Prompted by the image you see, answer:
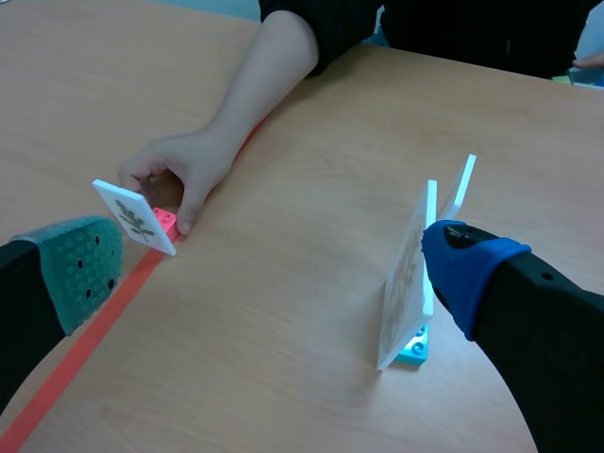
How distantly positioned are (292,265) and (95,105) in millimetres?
401

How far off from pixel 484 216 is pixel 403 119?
0.178 m

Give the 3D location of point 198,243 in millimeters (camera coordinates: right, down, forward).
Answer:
(-117, 21, 396)

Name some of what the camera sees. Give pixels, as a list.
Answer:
- pink-red block (166, 223)
- teal block (412, 349)

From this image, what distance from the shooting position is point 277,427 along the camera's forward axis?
295mm

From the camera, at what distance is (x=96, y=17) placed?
0.692 m

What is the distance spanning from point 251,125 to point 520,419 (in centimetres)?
39.4

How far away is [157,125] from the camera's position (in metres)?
0.508

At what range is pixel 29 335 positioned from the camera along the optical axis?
0.267 feet

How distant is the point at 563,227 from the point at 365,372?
27.4cm

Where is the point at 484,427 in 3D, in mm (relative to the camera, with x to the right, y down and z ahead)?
(142, 162, 292)

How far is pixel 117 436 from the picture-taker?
0.961ft

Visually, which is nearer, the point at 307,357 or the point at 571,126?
the point at 307,357

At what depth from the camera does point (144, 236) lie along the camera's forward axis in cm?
37.5

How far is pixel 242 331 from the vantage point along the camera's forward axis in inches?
13.41

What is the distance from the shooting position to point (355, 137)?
0.486 metres

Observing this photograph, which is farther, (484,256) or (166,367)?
(166,367)
